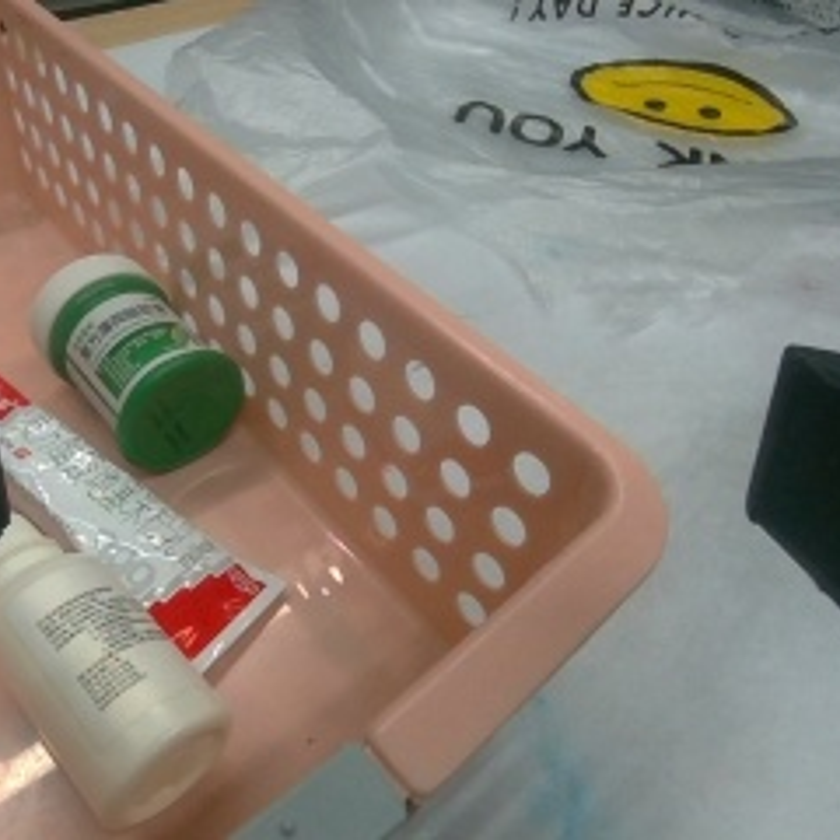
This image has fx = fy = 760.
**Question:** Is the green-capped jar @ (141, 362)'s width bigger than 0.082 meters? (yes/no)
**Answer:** no

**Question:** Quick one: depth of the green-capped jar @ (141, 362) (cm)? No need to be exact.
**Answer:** 20

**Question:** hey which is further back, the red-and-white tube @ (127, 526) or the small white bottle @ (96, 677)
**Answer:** red-and-white tube

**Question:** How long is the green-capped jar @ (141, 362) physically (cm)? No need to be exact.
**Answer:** 7

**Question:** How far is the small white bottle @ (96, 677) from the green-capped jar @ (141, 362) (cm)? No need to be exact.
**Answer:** 8

